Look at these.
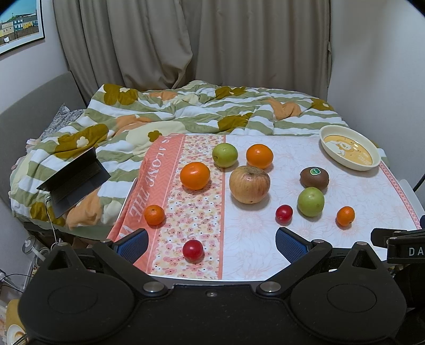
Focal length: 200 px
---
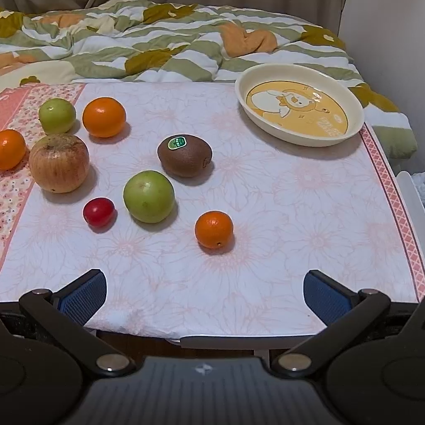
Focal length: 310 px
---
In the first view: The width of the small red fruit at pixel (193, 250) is 3.1 cm.
